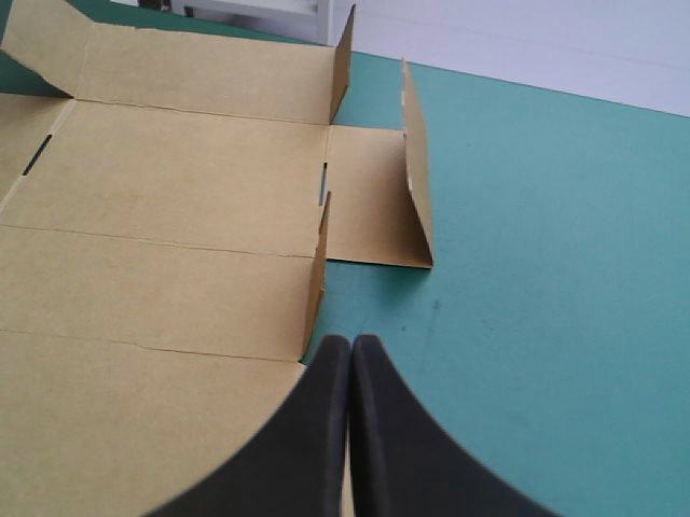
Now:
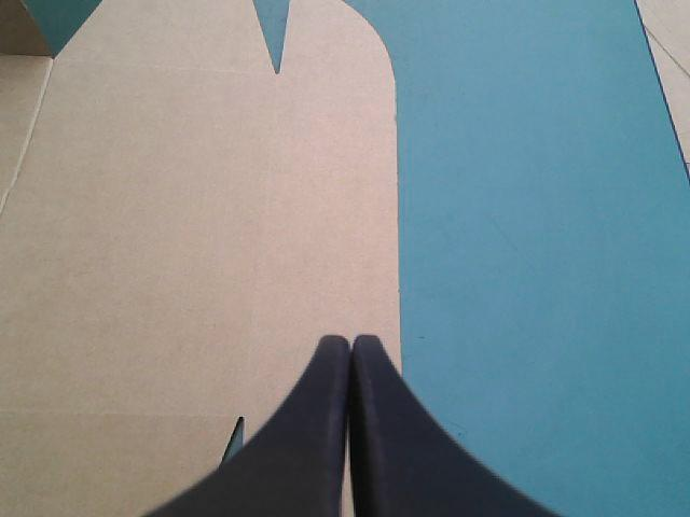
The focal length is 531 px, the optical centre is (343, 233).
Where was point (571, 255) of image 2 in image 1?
out of view
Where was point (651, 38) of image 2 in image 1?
out of view
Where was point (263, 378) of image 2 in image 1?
out of view
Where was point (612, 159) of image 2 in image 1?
out of view
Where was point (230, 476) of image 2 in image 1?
on the gripper
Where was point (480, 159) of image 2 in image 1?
[613, 426]
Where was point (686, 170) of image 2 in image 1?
out of view
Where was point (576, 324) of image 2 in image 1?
out of view
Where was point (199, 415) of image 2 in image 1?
out of view
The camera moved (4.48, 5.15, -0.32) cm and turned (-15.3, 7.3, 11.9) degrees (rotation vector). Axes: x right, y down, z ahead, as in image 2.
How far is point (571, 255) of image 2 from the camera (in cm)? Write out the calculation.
Same point in image 1: out of view, so can't triangulate
Depth ~ 39.5 cm
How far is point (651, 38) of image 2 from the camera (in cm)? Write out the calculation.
Same point in image 1: out of view, so can't triangulate
Depth ~ 49.5 cm
